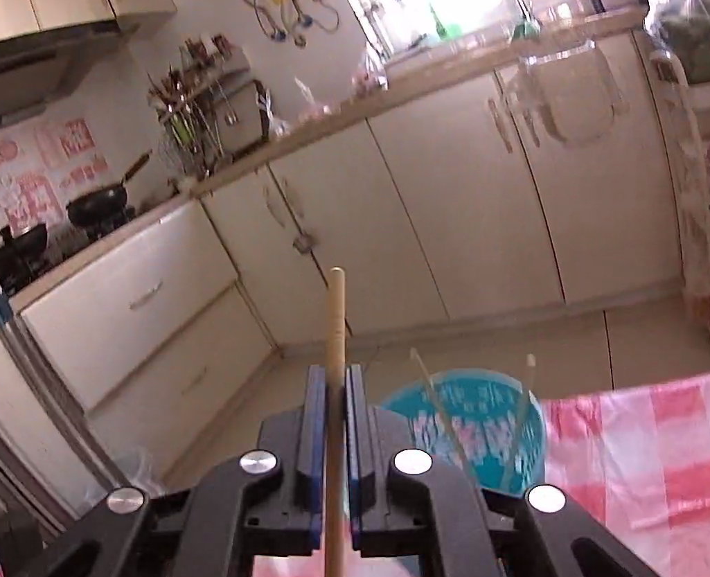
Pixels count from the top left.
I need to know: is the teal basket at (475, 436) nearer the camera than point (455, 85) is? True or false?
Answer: true
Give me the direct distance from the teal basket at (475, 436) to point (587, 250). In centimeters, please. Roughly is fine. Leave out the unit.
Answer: 91
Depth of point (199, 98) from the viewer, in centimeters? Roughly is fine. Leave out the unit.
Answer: 170
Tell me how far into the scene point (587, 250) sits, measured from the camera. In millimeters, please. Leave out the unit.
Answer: 1007
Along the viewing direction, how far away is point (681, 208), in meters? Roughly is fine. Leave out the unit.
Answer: 0.80
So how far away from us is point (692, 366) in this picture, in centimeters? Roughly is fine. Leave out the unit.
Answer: 77
